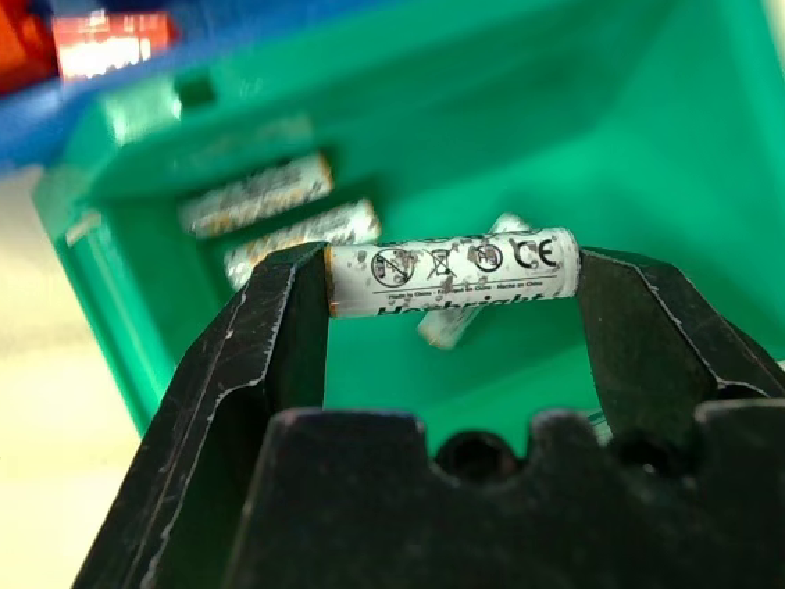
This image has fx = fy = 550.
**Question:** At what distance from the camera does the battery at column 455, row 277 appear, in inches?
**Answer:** 4.2 in

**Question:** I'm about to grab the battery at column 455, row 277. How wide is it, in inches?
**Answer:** 0.5 in

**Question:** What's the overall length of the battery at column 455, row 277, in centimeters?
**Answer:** 5.0 cm

